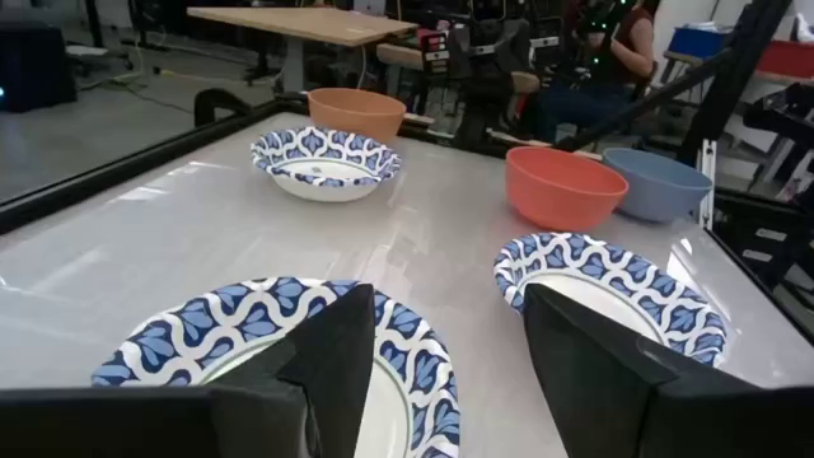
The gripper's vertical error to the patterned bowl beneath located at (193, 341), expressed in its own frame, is 10.1 cm down.
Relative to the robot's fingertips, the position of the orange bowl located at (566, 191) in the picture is higher.
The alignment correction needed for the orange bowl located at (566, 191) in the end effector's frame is 17.6 cm right and 6.6 cm down.
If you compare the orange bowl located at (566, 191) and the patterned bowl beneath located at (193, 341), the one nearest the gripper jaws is the patterned bowl beneath.
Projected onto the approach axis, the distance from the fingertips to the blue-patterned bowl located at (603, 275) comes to 31.8 cm.
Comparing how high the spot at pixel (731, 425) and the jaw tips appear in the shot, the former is lower.
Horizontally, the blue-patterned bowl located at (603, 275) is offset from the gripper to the right.
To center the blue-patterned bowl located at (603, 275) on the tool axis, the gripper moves 20.3 cm right and 14.5 cm down.
